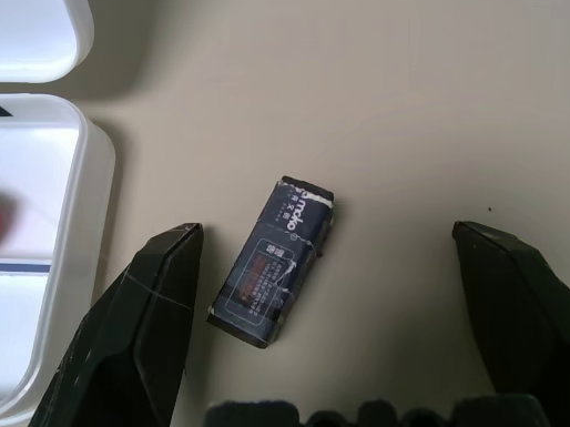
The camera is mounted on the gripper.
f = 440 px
Locate the small dark eraser with one point.
column 275, row 262
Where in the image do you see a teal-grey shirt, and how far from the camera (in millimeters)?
Not in this picture
